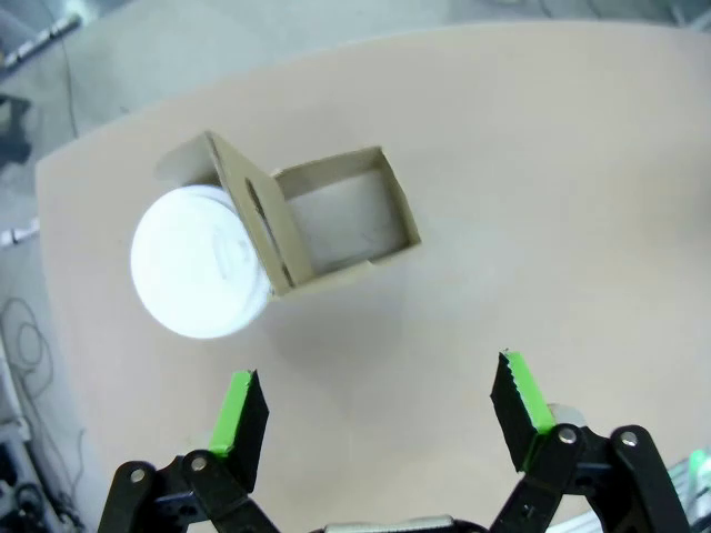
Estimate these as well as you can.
Operator: From the carrier @ x=397, y=211, how far is point x=480, y=235? Report lengths in m.
Robot: around 0.088 meters
Operator: Point x=152, y=67 or point x=48, y=238: which one is nearer the camera?
Robot: point x=48, y=238
Operator: quick q: the carrier @ x=397, y=211 under 0.6 meters from the cam? Answer yes or no.
Robot: yes
Operator: Depth reading at point x=526, y=73? Report lengths in m.
Robot: around 0.388 meters
